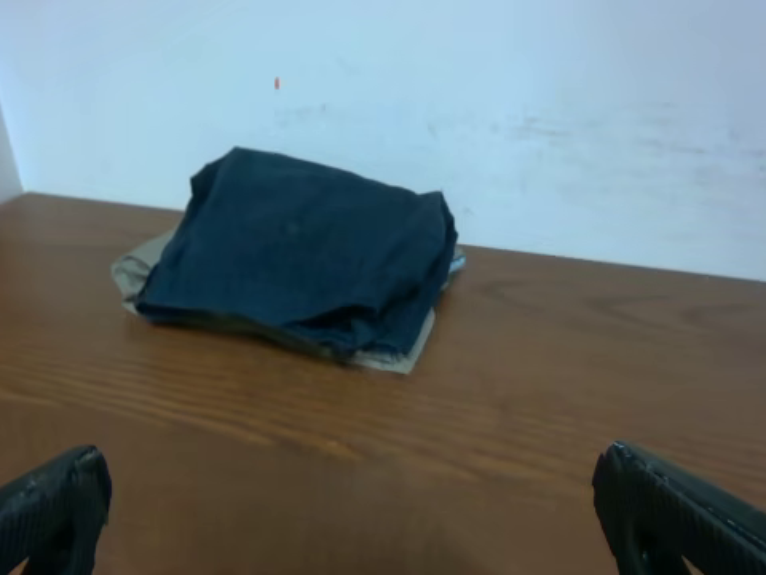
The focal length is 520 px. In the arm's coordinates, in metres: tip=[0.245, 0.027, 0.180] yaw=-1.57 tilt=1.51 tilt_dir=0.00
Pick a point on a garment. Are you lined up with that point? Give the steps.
Garment: at (313, 246)
Going straight down, the gripper lands: below the picture
Gap right in the picture ≈ -0.027 m
Gap up in the picture ≈ 0.337 m
Picture right, in the arm's axes = (cos(yaw), sin(yaw)) = (cos(-1.57), sin(-1.57)) = (0.001, -1.000)
Picture up, in the arm's axes = (-sin(yaw), cos(yaw)) = (1.000, 0.001)
Move = gap right × picture right + gap up × picture up = -0.027 × (0.001, -1.000) + 0.337 × (1.000, 0.001) = (0.337, 0.027) m
Target = tip + move = (0.245, 0.027) + (0.337, 0.027) = (0.582, 0.054) m
Distance to move = √(0.337² + 0.027²) = 0.338 m
Lined up (within 0.02 m)? 0.338 ≥ 0.02, so no
